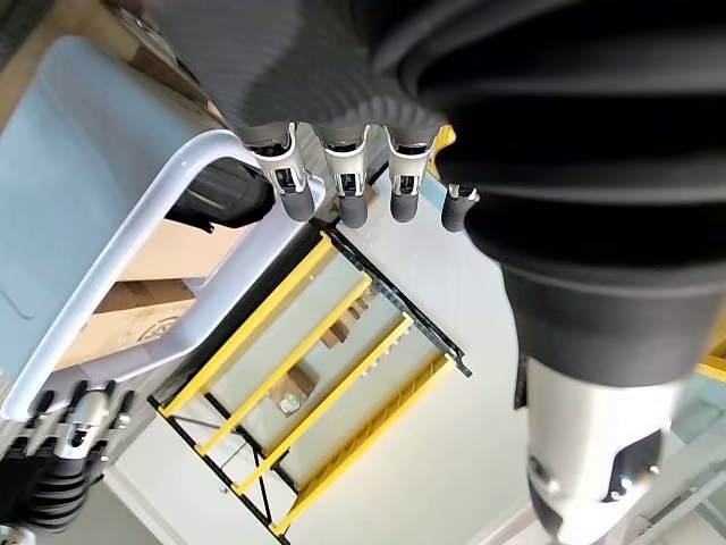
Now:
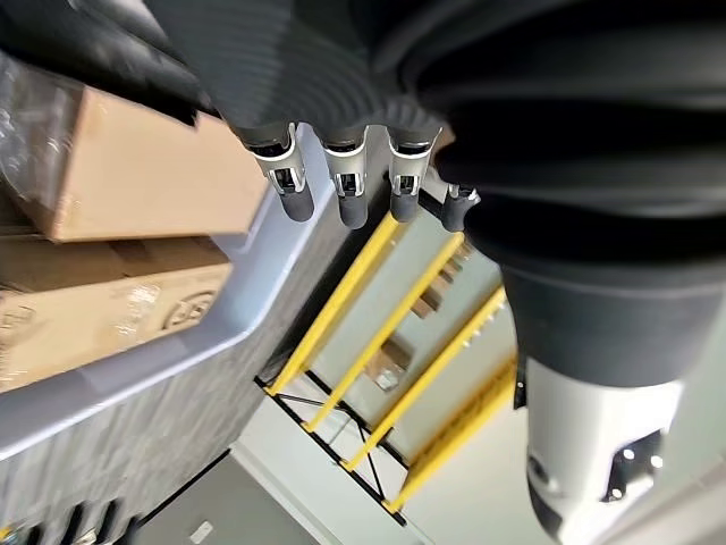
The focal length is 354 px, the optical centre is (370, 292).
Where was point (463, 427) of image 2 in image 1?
[354, 449]
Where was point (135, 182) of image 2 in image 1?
[167, 240]
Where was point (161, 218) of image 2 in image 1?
[170, 262]
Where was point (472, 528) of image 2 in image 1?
out of view
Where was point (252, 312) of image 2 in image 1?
[202, 334]
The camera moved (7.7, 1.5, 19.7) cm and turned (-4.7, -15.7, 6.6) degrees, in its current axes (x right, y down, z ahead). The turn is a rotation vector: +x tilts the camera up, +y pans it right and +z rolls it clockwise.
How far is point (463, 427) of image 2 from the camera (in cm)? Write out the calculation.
Same point in image 1: (354, 449)
Lens distortion: small
Without the rotation = (354, 449) rotated by (4.7, 15.7, -6.6) degrees = (468, 415)
Disparity in y = 415 - 427 = -12 px
Pixels from centre = 415 - 292 = 123 px
Depth = (focal length * move down - pixels from centre * move ahead) / disparity = (354 * 1.5 - 123 * 19.7) / (-12) = (531 - 2423.1) / (-12) = -1892.1 / (-12) = 157.7 cm
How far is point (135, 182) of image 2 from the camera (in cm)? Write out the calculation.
Same point in image 1: (167, 240)
Lens distortion: small
Without the rotation = (167, 240) rotated by (4.7, 15.7, -6.6) degrees = (274, 233)
Disparity in x = 274 - 135 = 139 px
Pixels from centre = 274 - 370 = -96 px
Depth = (focal length * move right - pixels from centre * move ahead) / disparity = (354 * 7.7 - (-96) * 19.7) / 139 = (2725.8 - (-1891.2)) / 139 = 4617 / 139 = 33.2 cm
